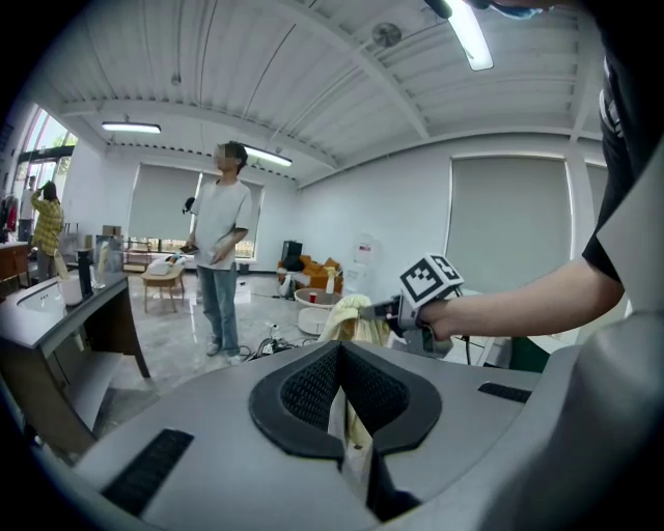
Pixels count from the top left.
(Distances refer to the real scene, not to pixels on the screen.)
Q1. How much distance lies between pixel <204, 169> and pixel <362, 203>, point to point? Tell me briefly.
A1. Roughly 3.81 m.

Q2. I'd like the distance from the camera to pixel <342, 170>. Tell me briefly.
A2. Roughly 2.98 m from the viewpoint.

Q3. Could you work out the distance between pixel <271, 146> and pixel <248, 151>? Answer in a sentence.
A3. It comes to 0.67 m.

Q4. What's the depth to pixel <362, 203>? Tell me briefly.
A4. Around 2.60 m.

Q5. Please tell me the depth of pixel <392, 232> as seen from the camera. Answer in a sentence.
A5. It's 2.18 m away.

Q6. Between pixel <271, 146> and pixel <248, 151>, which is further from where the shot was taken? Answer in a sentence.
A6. It's pixel <271, 146>.

